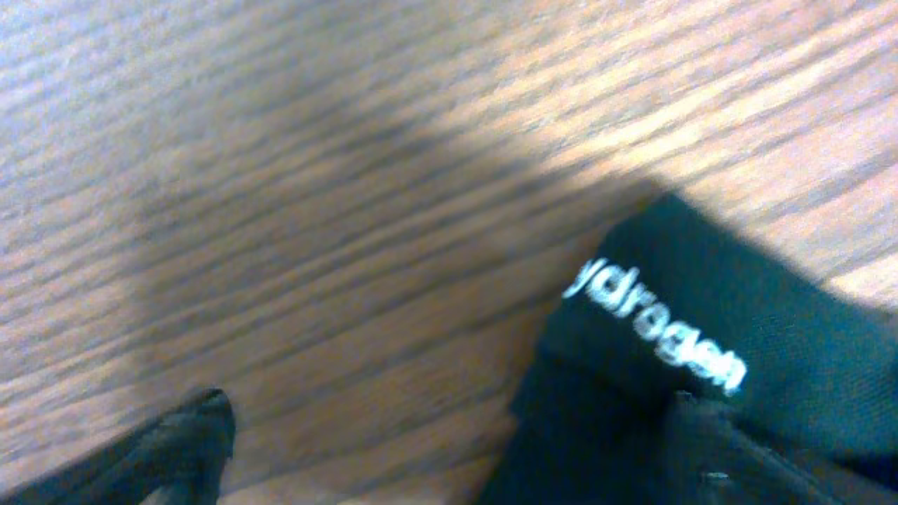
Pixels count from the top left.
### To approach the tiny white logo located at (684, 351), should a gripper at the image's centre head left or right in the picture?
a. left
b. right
b.

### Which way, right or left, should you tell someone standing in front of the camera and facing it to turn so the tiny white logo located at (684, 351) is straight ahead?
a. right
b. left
b.

